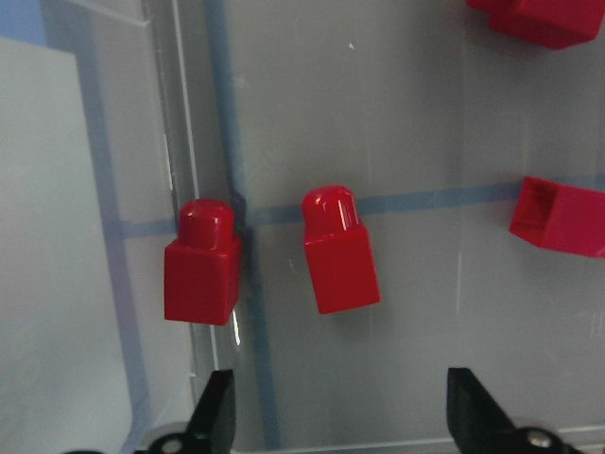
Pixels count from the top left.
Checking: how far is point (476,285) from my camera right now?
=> 249 mm
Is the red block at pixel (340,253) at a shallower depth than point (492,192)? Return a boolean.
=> true
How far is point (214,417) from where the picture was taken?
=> 121 mm
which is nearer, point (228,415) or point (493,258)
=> point (228,415)
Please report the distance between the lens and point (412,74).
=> 222 mm
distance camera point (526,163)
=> 233 mm
